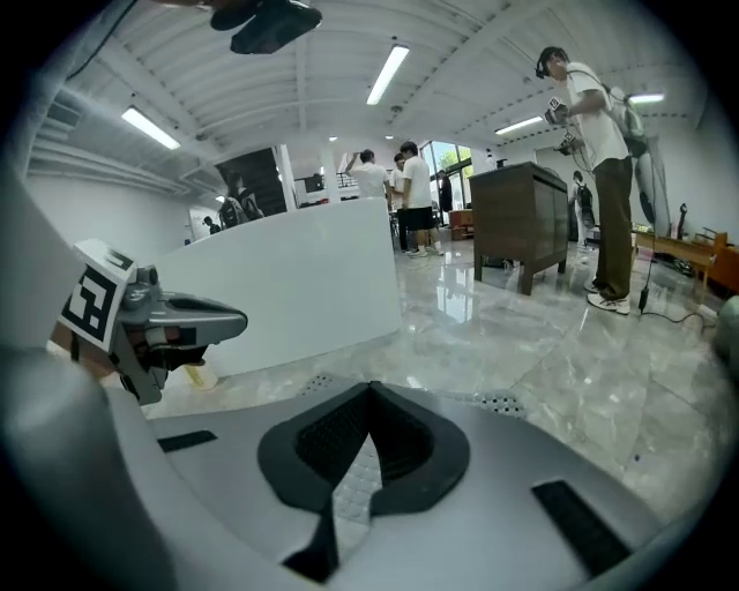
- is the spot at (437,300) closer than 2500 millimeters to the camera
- Yes.
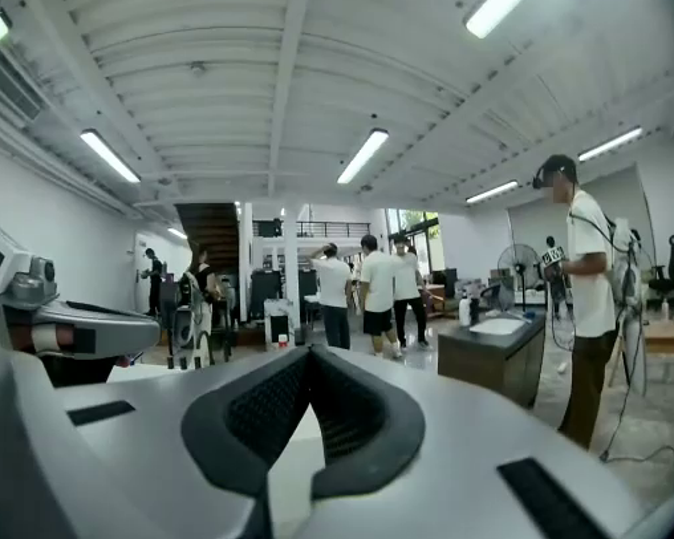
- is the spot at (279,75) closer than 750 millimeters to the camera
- No.
